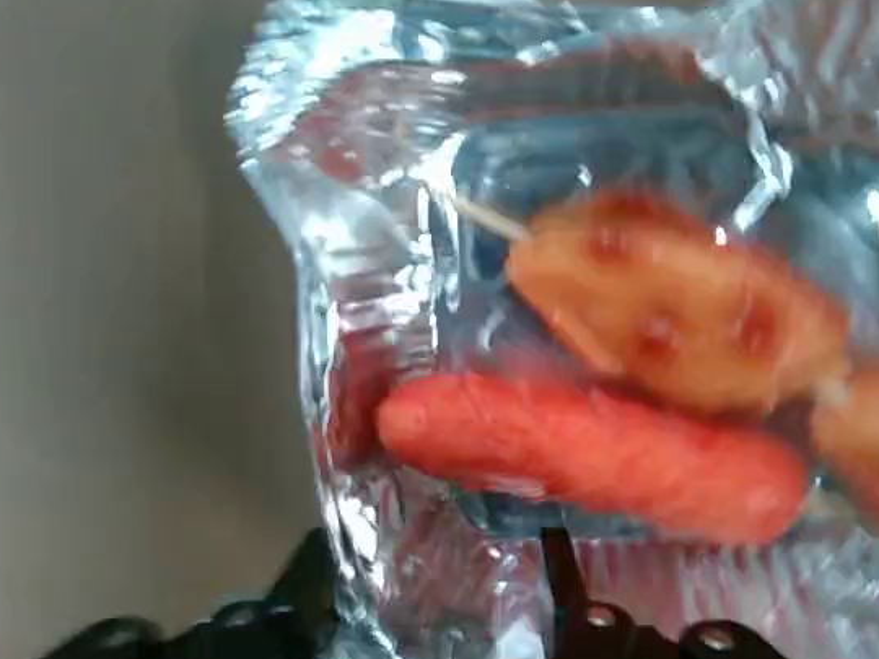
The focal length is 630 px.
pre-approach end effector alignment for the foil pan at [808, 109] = 9 cm to the right, then 11 cm up
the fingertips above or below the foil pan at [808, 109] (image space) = below
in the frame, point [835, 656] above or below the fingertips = below
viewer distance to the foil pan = 15 cm
